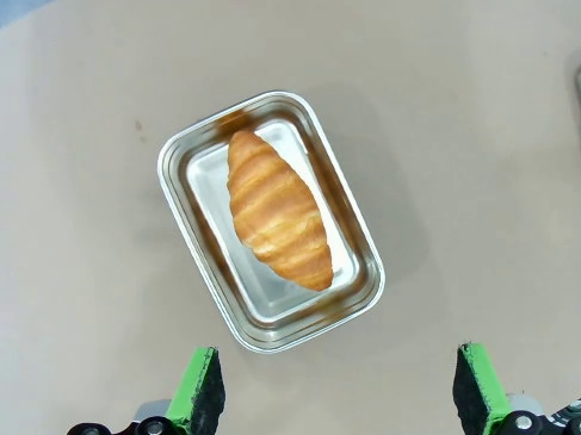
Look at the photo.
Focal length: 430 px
Relative to the camera, the uncovered tin at 211,181 sits at a depth of 37.1cm.
Relative to the camera, the point at 558,112 sits at a depth of 37.6cm.
Relative to the camera, the point at 165,252 sits at a depth of 37.3cm.
Relative to the camera, the point at 186,103 sits at a depth of 36.8cm.
Relative to the camera, the point at 557,178 sits at a depth of 37.9cm.
Relative to the camera, the point at 556,362 sits at a depth of 38.8cm.
The camera sees the point at 412,240 at a depth of 37.8cm.
